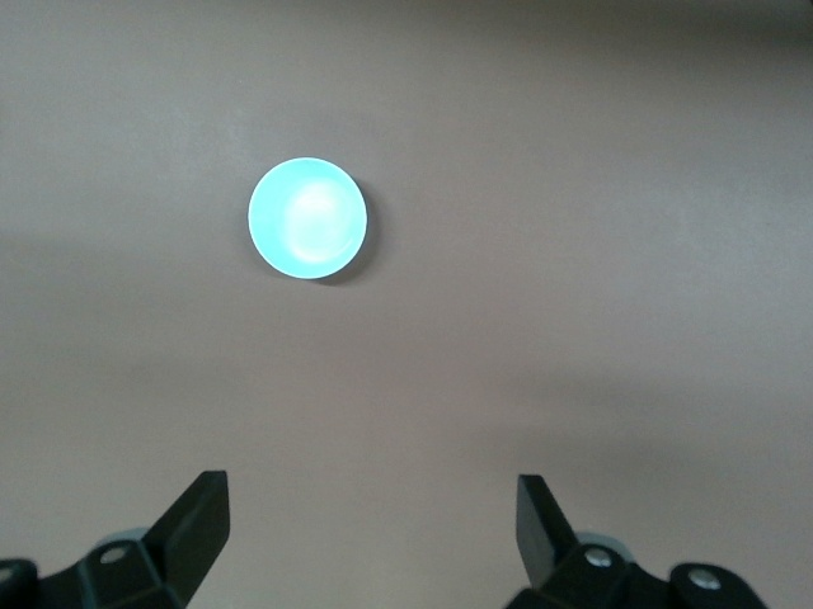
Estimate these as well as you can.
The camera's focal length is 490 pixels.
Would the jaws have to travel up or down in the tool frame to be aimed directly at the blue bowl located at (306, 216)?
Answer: Up
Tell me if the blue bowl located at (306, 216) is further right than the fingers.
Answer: No
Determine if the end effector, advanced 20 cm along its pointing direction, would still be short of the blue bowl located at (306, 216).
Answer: Yes
